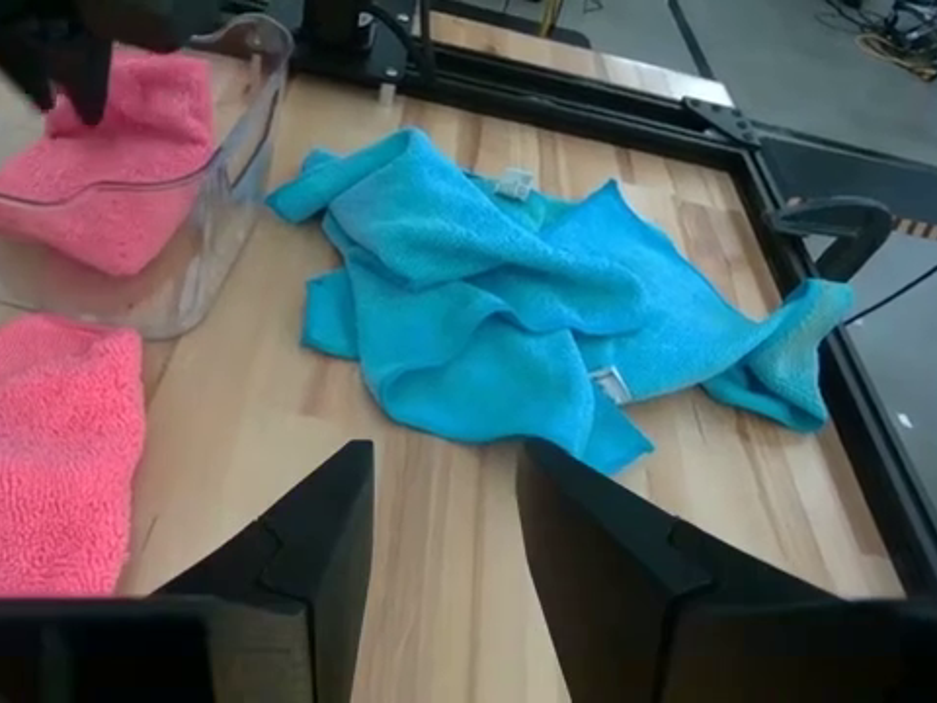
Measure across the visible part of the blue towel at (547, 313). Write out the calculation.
Physical size: about 27.8 cm
Edge pixels: (344, 260), (816, 385)
Size in the image = sqrt((816 - 344)^2 + (385 - 260)^2) = 488 px
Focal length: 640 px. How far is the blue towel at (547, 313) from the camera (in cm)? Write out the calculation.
Distance = focal length * physical size / size in the image = 640 * 27.8 / 488 = 36.5 cm
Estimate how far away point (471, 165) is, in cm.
48.6
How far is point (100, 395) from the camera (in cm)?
27.2
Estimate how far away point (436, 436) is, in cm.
32.1
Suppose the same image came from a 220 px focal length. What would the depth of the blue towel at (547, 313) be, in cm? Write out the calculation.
Distance = focal length * physical size / size in the image = 220 * 27.8 / 488 = 12.5 cm
